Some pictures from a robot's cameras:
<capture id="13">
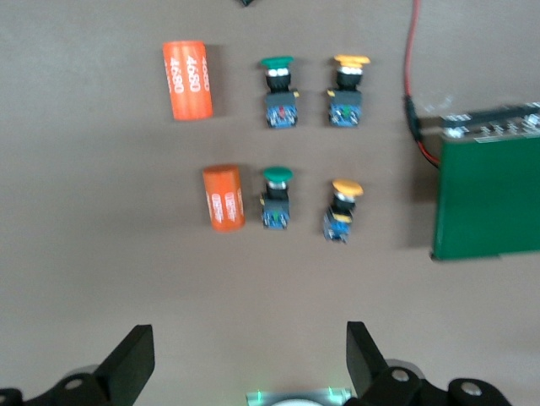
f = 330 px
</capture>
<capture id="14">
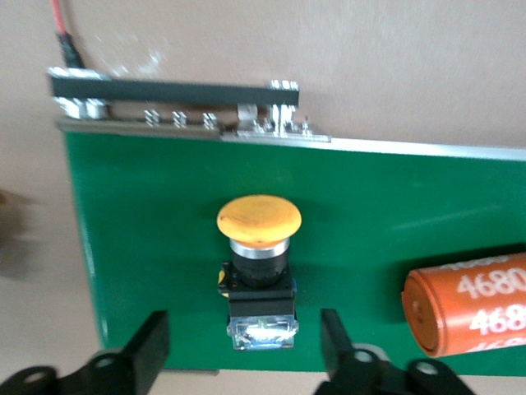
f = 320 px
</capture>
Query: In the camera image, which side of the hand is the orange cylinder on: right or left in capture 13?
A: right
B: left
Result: B
